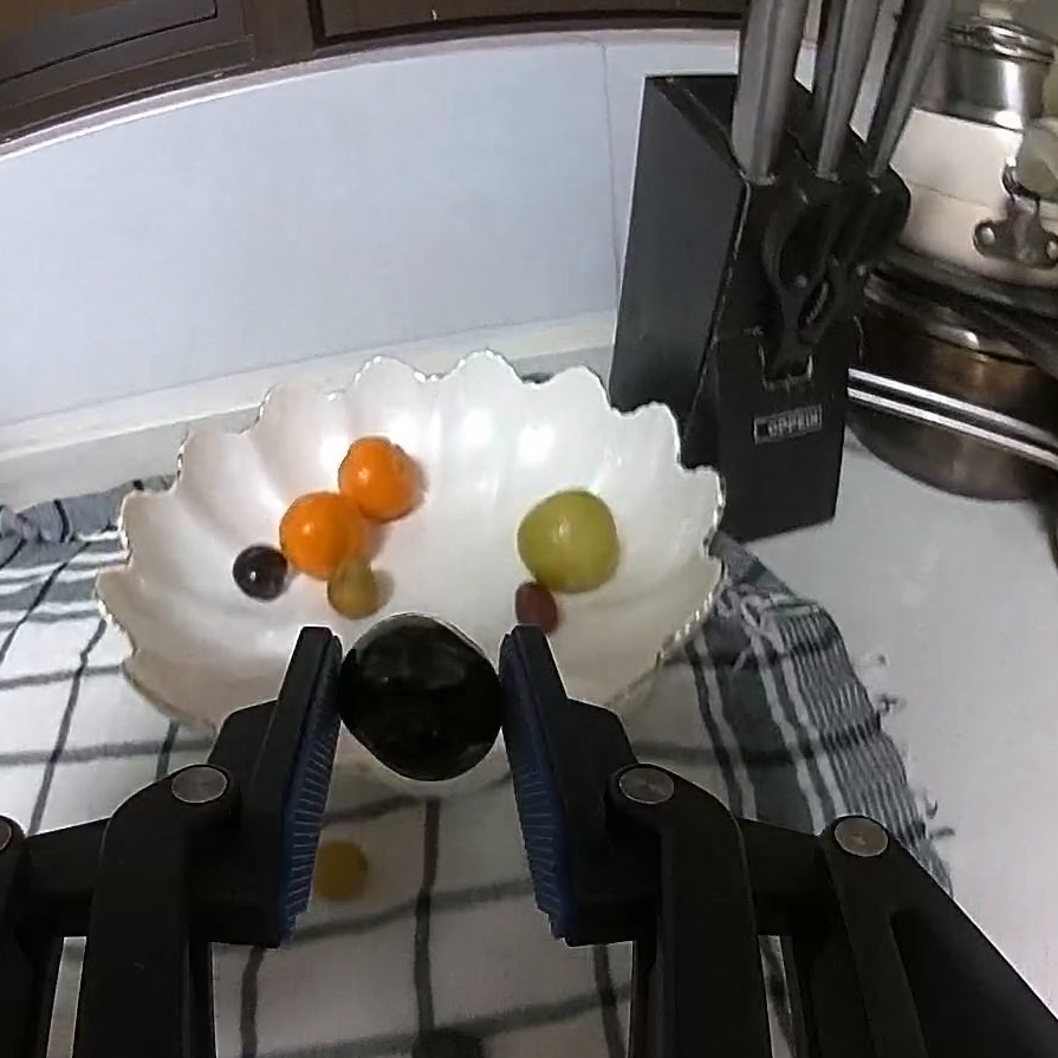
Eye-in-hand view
### Starting your eye at the knife block at pixel <694, 290> in the image and moving it to the small black round fruit at pixel <419, 696>, does your gaze move left or right?
Left.

### Which direction should the knife block at pixel <694, 290> be nudged, left or right, to bring it sideways toward the small black round fruit at pixel <419, 696> in the picture?
Left.

### For the green fruit at pixel <570, 542> and the small black round fruit at pixel <419, 696> to be equally far from the camera by moving only the green fruit at pixel <570, 542>, should the green fruit at pixel <570, 542> go toward the camera or away from the camera?
Toward the camera.

